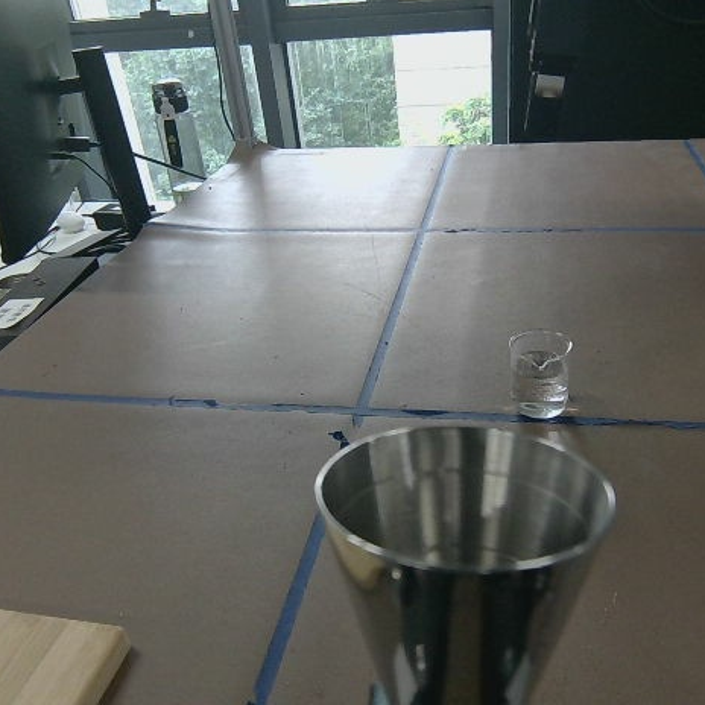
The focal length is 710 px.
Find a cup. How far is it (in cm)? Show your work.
Pixel: (535, 404)
Edge pixels: (511, 374), (567, 374)
Span in the image = 567 - 511 = 56 px
Actual span ≈ 4.5 cm
Depth = focal length × actual span / span in the image = 710 × 4.5 / 56 = 57.1 cm
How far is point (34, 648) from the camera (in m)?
0.40
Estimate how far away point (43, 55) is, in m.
0.95
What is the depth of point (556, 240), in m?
0.88
